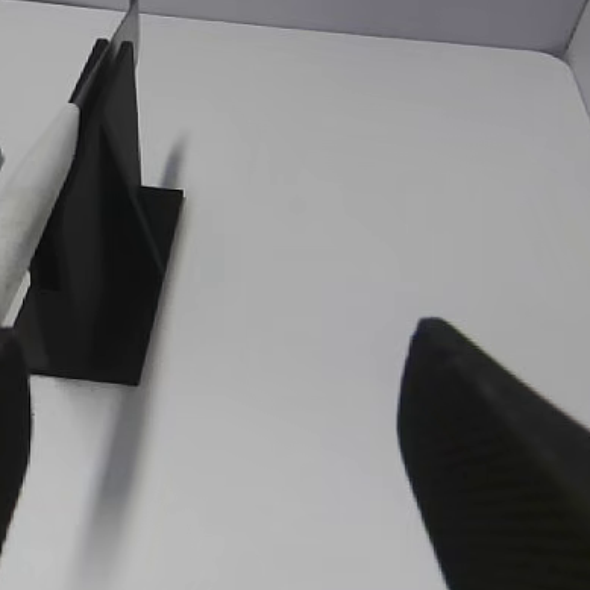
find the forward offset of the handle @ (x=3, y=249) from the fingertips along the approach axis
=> roughly 14.9 cm
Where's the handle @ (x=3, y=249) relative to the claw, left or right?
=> left
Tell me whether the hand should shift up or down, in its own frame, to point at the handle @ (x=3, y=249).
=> down
